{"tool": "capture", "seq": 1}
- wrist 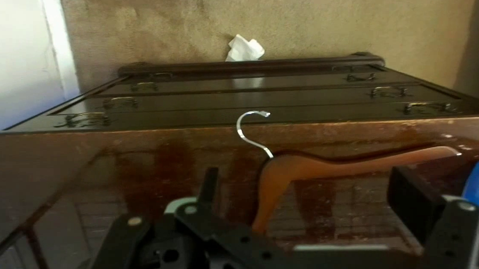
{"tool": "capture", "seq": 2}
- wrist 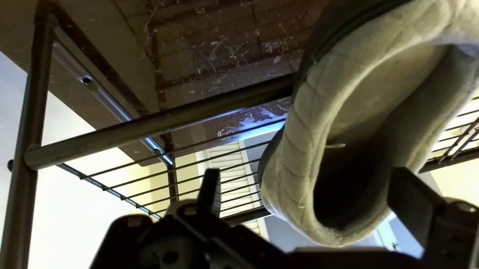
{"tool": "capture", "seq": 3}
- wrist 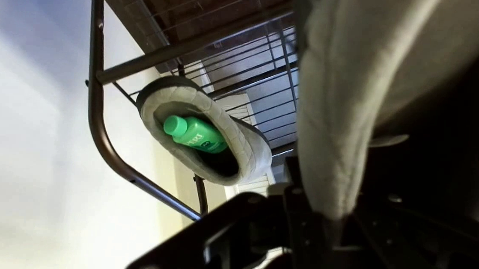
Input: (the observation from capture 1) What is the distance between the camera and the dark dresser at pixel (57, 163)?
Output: 47.1 cm
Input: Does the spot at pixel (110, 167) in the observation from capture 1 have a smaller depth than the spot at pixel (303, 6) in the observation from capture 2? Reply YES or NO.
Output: NO
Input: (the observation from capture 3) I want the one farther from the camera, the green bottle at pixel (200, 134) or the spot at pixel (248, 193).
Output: the green bottle at pixel (200, 134)
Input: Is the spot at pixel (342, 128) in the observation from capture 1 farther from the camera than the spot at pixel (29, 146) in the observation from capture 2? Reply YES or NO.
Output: YES
